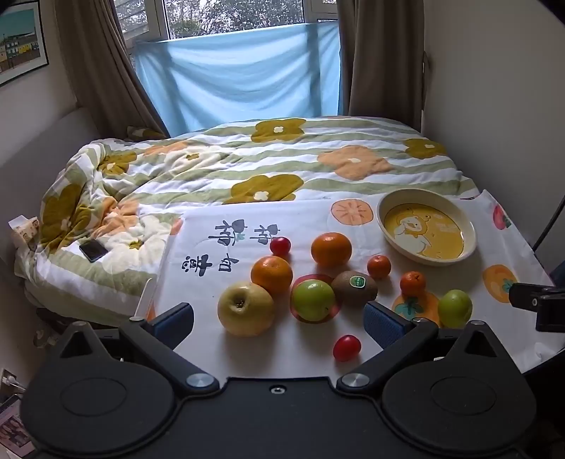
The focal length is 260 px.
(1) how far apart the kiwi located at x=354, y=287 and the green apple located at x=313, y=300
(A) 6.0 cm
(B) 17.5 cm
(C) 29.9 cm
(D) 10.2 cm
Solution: A
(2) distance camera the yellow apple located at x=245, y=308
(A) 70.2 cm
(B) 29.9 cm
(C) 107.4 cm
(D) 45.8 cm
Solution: B
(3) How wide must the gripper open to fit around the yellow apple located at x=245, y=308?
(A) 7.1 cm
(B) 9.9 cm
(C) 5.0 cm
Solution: A
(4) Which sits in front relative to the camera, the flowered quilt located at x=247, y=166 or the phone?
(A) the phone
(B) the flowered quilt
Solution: A
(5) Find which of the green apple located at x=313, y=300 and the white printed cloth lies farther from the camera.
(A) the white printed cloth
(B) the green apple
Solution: A
